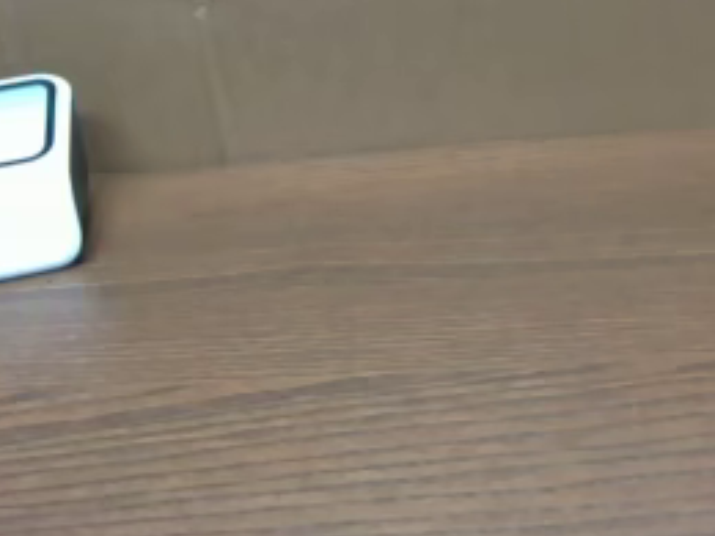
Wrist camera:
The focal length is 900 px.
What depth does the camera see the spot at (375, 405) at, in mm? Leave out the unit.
397

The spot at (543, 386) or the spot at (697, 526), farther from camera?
spot at (543, 386)

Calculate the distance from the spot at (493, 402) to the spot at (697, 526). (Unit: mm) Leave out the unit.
97

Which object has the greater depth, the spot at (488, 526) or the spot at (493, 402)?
spot at (493, 402)

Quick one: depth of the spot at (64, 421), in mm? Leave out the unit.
414

